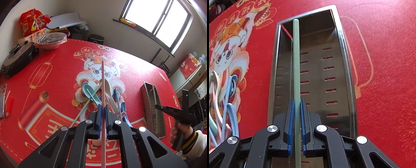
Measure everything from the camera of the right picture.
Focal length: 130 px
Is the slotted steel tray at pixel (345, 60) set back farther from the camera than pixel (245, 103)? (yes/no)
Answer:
no
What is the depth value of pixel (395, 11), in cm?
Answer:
16.4
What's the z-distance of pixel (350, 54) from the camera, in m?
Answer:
0.172
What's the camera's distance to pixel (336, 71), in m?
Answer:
0.170
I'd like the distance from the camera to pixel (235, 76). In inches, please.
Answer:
9.3
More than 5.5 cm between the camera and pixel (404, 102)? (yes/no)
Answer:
yes
